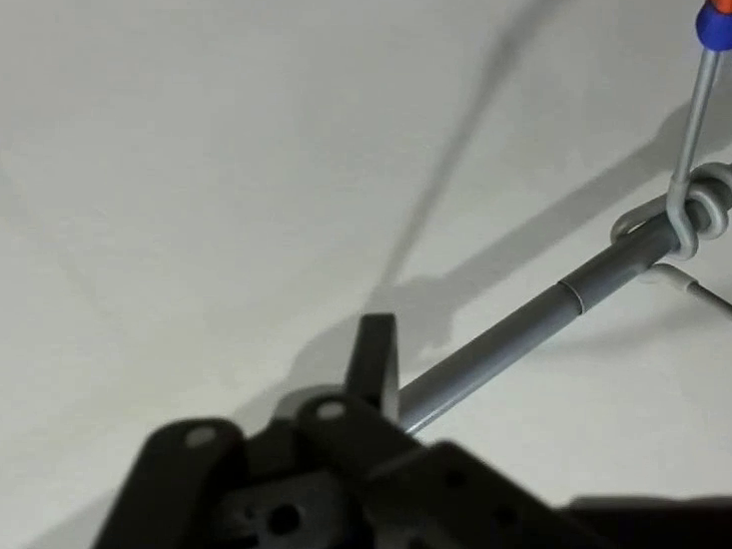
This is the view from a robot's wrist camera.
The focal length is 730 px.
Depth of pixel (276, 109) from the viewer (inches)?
It's roughly 21.9 inches from the lens.
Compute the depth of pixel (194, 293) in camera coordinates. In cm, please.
That's 55.0 centimetres.
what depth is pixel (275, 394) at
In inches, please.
Roughly 22.6 inches.
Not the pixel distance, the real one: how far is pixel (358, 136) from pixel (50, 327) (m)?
~0.255 metres
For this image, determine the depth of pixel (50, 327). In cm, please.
About 52.4 centimetres.
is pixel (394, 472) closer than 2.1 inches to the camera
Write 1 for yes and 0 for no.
0
